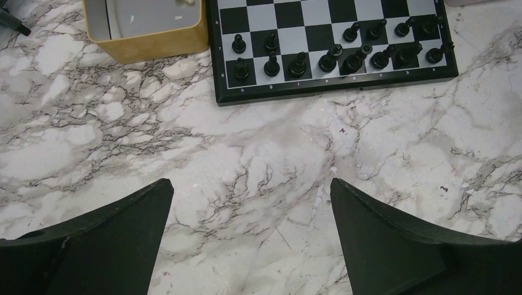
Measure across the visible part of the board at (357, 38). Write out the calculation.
Real span ≈ 27.9 cm
Edges: (211, 53), (449, 29)
Apparent span = √((449 − 211)² + (53 − 29)²) = 239 px
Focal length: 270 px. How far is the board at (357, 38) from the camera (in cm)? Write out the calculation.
Depth = focal length × real span ÷ apparent span = 270 × 27.9 ÷ 239 = 31.5 cm
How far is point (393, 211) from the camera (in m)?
0.096
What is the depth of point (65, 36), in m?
0.313
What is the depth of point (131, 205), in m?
0.102
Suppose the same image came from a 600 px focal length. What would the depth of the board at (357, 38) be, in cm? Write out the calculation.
Depth = focal length × real span ÷ apparent span = 600 × 27.9 ÷ 239 = 70.0 cm
